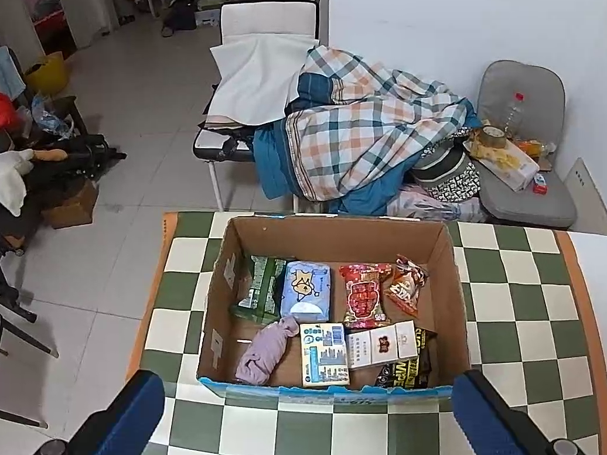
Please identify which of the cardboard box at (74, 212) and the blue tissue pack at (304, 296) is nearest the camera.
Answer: The blue tissue pack, it seems.
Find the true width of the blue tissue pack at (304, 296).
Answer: Somewhere near 2.9 inches.
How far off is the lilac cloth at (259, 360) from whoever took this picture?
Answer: Around 18.8 inches.
